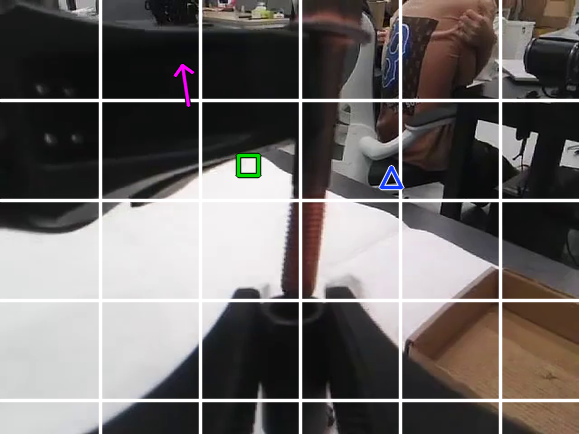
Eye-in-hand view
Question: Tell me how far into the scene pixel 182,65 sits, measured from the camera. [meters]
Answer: Roughly 0.109 m.

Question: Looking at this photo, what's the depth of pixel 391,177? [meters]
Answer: 1.604 m or so.

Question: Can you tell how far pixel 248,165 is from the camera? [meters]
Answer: 0.794 m.

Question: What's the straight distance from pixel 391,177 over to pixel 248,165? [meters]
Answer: Roughly 0.923 m in a straight line.

